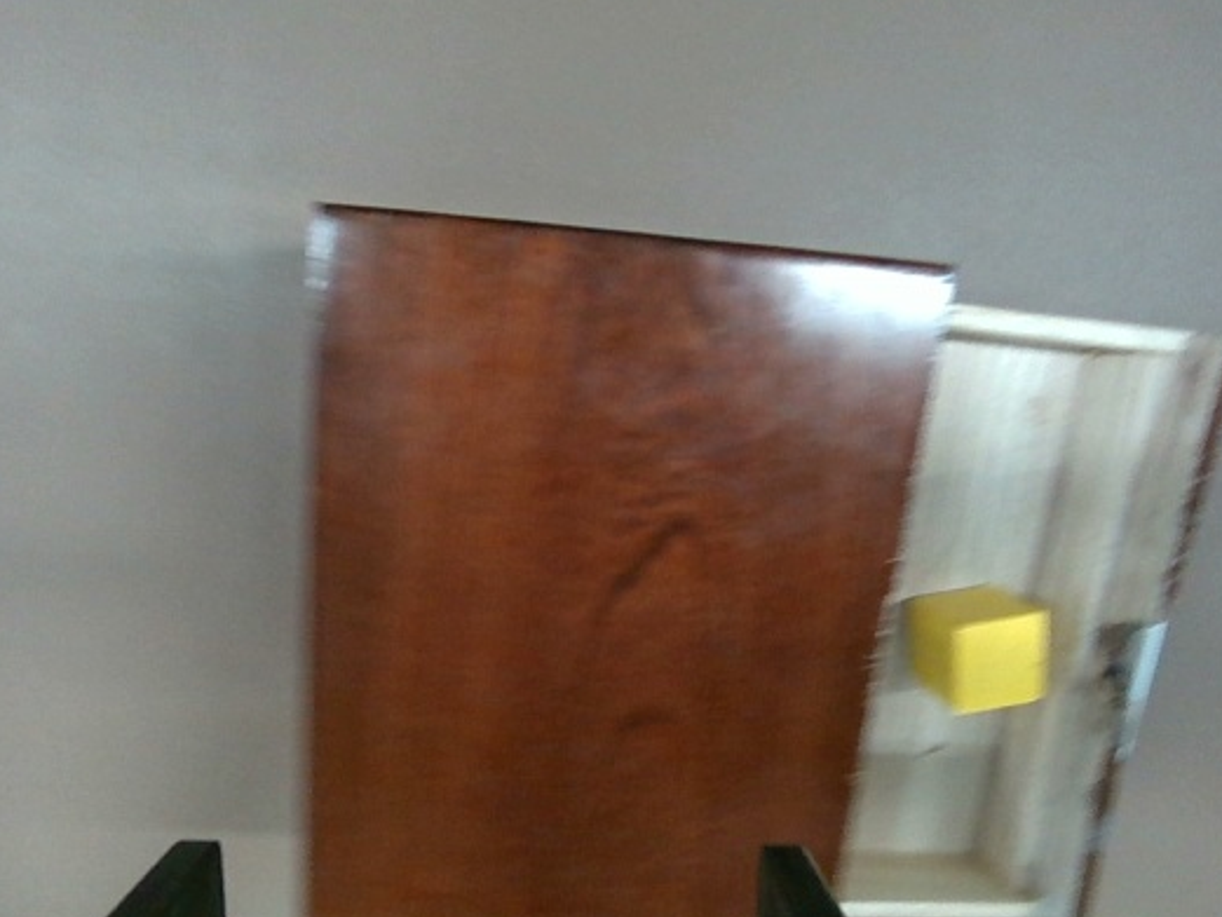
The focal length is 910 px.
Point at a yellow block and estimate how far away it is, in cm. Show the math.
Pixel: (979, 641)
Edge pixels: (911, 657), (1046, 641)
Span in the image = √((1046 − 911)² + (657 − 641)²) = 136 px
Real span ≈ 6.9 cm
Distance = focal length × real span / span in the image = 910 × 6.9 / 136 = 46.2 cm
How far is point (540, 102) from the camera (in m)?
0.540
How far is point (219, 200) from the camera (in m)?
0.542
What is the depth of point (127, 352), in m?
0.560
